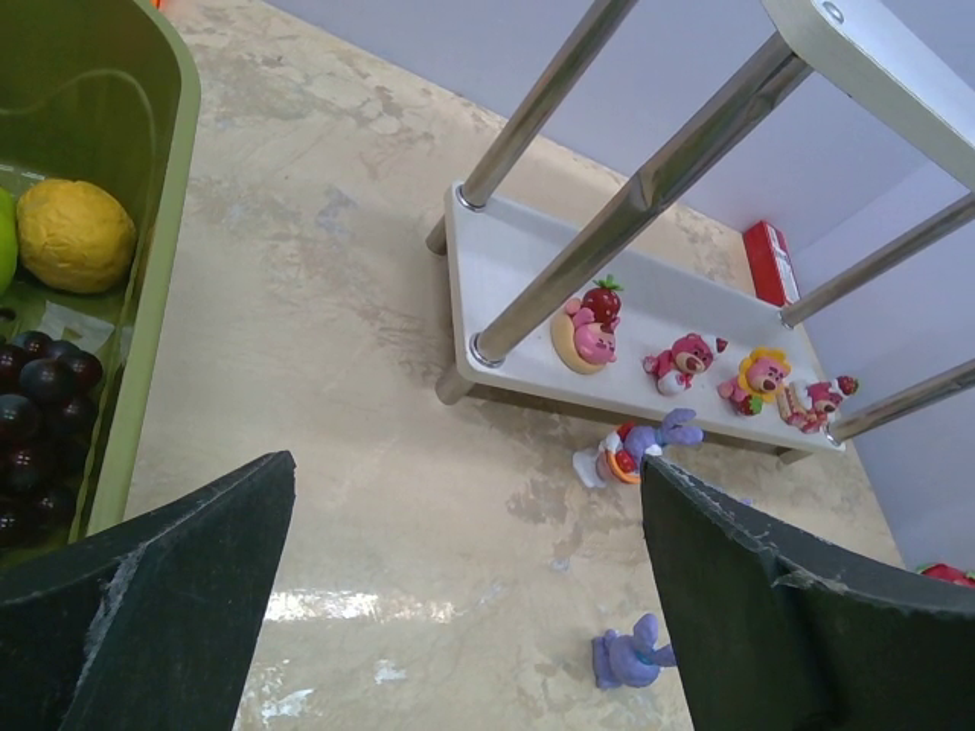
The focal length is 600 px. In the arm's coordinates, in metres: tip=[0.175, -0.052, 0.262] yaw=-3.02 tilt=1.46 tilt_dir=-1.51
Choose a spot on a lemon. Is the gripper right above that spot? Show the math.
Lemon: pixel (76, 232)
Going straight down, the gripper lands at: (247, 637)
Gap right in the image ≈ -0.143 m
Gap up in the image ≈ 0.173 m
Image right, in the arm's axes = (cos(yaw), sin(yaw)) = (cos(-3.02), sin(-3.02)) = (-0.993, -0.121)
Image up, in the arm's axes = (-sin(yaw), cos(yaw)) = (0.121, -0.993)
Move = gap right × image right + gap up × image up = -0.143 × (-0.993, -0.121) + 0.173 × (0.121, -0.993) = (0.163, -0.154) m
Goal = tip + move = (0.175, -0.052) + (0.163, -0.154) = (0.338, -0.206) m
Distance to move = √(0.163² + (-0.154)²) = 0.224 m
Lined up (within 0.02 m)? 0.224 ≥ 0.02, so no
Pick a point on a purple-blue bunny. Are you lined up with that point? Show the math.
Purple-blue bunny: pixel (625, 658)
Going straight down, the gripper lands at: (247, 637)
Gap right in the image ≈ 0.243 m
Gap up in the image ≈ 0.002 m
Image right, in the arm's axes = (cos(yaw), sin(yaw)) = (cos(-3.02), sin(-3.02)) = (-0.993, -0.121)
Image up, in the arm's axes = (-sin(yaw), cos(yaw)) = (0.121, -0.993)
Move = gap right × image right + gap up × image up = 0.243 × (-0.993, -0.121) + 0.002 × (0.121, -0.993) = (-0.241, -0.031) m
Goal = tip + move = (0.175, -0.052) + (-0.241, -0.031) = (-0.066, -0.083) m
Distance to move = √((-0.241)² + (-0.031)²) = 0.243 m
Lined up (within 0.02 m)? 0.243 ≥ 0.02, so no
